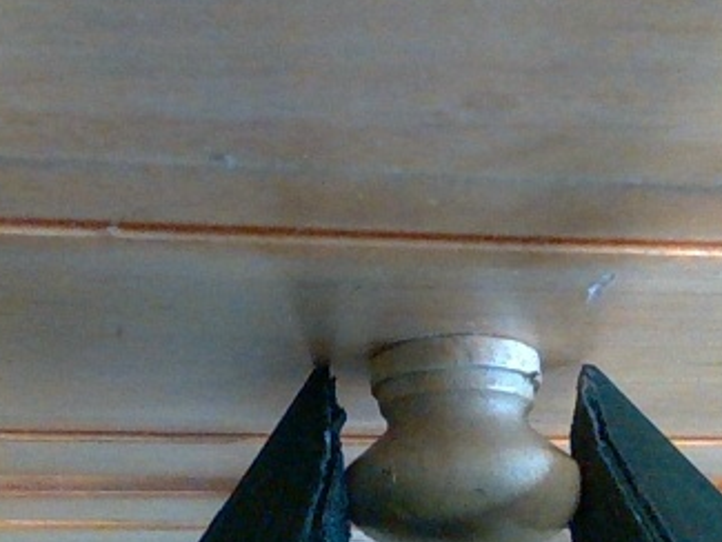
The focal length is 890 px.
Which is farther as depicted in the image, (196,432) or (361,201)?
(196,432)

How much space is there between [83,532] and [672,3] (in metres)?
0.201

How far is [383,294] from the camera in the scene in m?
0.079

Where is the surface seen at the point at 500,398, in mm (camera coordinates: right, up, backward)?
(14, -12, -89)

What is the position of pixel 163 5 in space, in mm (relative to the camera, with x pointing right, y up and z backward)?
(-11, 15, -48)

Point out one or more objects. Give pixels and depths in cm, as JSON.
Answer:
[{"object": "round wooden knob", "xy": [463, 456], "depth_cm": 8.5}]

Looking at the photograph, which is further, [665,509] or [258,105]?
[665,509]

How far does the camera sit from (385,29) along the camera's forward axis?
0.050 metres

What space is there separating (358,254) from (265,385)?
0.036 meters

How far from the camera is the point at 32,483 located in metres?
0.150

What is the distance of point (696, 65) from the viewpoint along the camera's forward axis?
0.053m

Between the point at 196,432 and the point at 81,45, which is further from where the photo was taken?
the point at 196,432

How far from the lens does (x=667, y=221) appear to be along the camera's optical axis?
67 millimetres

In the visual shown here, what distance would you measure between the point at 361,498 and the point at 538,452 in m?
0.018

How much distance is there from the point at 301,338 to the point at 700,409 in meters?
0.057

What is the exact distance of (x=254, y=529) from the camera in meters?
0.074

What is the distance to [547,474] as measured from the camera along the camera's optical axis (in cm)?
8.6

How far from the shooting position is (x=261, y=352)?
0.092 metres
